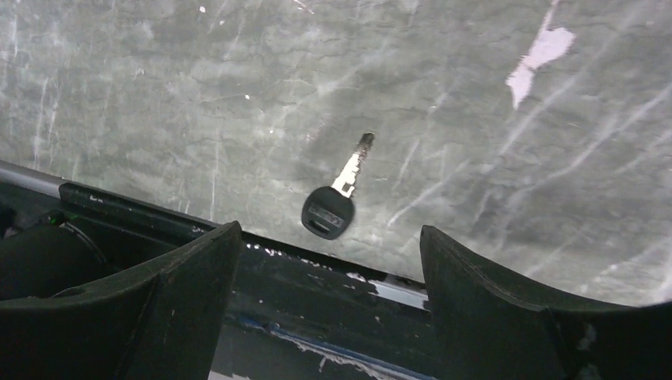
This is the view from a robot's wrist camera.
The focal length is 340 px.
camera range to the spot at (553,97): 0.14 meters
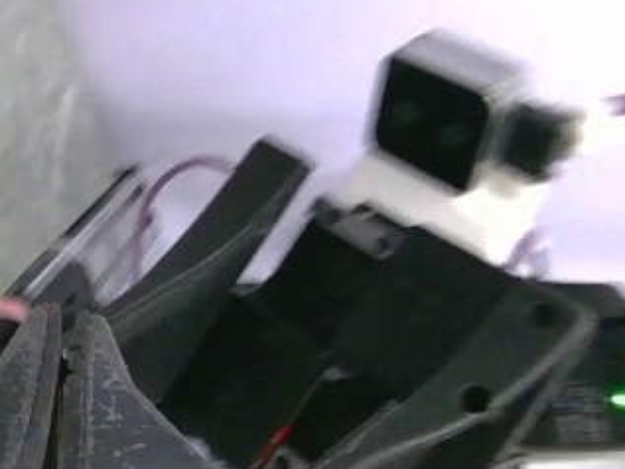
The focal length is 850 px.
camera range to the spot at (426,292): 0.28 meters
